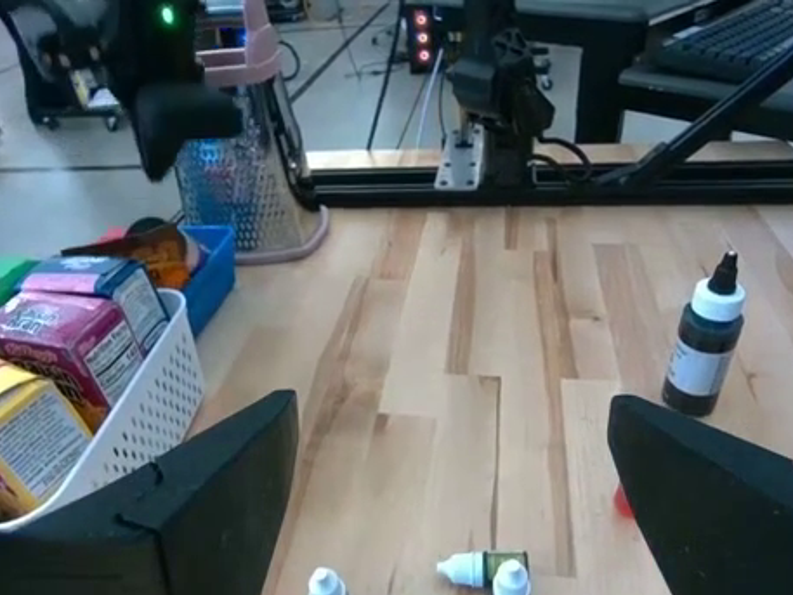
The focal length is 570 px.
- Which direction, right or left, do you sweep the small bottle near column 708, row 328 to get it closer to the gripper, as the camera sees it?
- Left.
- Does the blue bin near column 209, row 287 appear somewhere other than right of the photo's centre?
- Yes.
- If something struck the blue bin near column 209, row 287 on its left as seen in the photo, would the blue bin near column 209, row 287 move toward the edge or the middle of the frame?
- The middle.
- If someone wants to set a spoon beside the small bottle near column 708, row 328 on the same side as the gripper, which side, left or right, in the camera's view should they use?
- Left.
